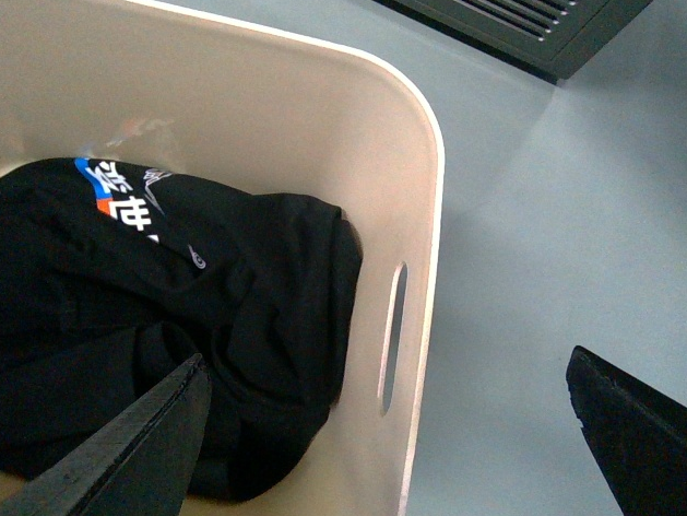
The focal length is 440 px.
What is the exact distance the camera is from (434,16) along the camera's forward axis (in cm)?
44.1

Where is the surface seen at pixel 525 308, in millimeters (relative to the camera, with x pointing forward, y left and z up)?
(416, -175, -49)

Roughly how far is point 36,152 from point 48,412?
0.187 m

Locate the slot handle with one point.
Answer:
[393, 335]

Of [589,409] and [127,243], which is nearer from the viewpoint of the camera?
[589,409]

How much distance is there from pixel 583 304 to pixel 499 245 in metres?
0.102

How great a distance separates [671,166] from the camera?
46.8 cm

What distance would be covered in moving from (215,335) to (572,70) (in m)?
0.422

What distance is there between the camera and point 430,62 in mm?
454

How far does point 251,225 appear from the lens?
0.313 m

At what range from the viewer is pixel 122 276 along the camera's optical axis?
0.314m

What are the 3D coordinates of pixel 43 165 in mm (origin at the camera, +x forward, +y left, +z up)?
(320, 223, 68)

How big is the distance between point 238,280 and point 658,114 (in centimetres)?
48.3

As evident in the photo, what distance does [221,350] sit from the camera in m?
0.314

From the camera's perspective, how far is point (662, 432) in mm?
72

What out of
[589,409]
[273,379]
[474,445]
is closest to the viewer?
[589,409]

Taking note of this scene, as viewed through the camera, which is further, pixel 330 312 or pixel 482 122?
pixel 482 122

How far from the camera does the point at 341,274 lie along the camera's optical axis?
30.1cm
